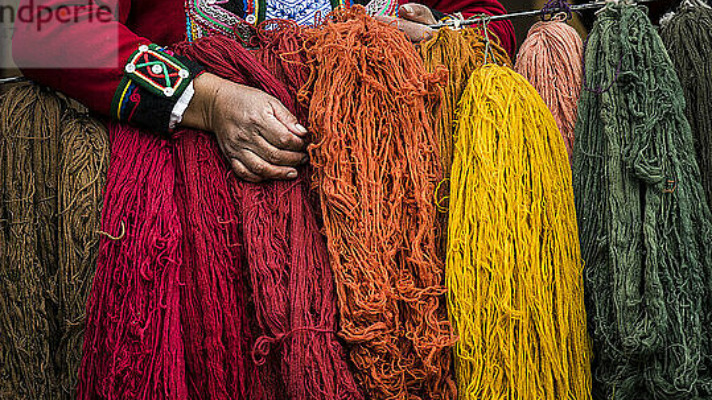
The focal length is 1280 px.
Please report the distance between the lens and the embroidered cuff at [153, 87]. In m, please.
1.46m.
Please tell me the depth of the metal hanging rod at [568, 7] as seen from the camera. In m, please.
1.56m.
The hanging yarn skein at [383, 221] is how far from the camera? In m, please.
1.38m.
Camera-to-pixel [412, 277] range? In m, please.
1.38m.
Find the depth of pixel [694, 71]. In m, please.
1.44m.
pixel [168, 66] further than 0.6m from cam
(Y/N)
Y.
What's the depth of pixel [205, 210] in this frame? In m, please.
1.42m.
